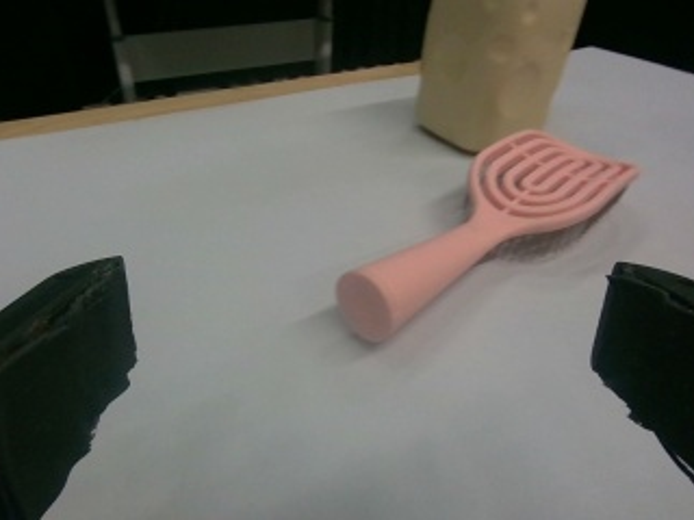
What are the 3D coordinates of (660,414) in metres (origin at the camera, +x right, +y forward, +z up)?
(0.051, 0.079, -0.025)

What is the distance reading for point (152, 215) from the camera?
0.273 m

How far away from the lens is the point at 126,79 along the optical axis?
1519mm

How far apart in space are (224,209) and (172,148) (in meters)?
0.099

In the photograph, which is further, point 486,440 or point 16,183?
point 16,183

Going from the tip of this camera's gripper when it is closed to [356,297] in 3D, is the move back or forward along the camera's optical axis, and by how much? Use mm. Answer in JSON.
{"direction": "forward", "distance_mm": 77}

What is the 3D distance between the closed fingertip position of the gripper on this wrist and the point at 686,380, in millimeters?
64

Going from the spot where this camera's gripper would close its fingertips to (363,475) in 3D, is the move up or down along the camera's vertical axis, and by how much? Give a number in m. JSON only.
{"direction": "down", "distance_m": 0.066}

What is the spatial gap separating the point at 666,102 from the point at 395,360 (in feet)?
1.487

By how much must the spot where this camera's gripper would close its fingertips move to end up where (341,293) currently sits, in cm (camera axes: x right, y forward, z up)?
(-0.5, 8.2, -0.6)

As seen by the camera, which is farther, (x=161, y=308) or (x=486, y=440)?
(x=161, y=308)

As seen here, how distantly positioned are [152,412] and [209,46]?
5.671 ft

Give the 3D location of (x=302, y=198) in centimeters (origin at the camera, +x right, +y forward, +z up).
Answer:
(-2.9, 29.9, 3.9)

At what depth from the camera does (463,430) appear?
6.97 inches

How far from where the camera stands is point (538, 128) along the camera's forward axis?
37.2 cm

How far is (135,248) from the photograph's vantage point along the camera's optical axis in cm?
24.7

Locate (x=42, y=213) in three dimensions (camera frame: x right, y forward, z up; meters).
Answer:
(-0.181, 0.267, 0.028)

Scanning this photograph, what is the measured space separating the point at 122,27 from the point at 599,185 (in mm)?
1629

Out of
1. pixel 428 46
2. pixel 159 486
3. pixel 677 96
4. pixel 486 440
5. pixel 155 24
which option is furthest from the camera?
pixel 155 24

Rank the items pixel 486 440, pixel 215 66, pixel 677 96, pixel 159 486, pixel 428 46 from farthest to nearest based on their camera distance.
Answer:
pixel 215 66
pixel 677 96
pixel 428 46
pixel 486 440
pixel 159 486

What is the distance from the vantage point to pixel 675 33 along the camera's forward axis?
2.735 ft

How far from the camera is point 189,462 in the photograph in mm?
158

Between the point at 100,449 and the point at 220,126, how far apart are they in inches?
11.21

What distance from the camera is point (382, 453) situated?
6.56 inches

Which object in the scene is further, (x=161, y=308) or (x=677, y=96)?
(x=677, y=96)

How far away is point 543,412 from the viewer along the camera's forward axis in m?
0.186

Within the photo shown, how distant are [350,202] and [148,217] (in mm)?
123
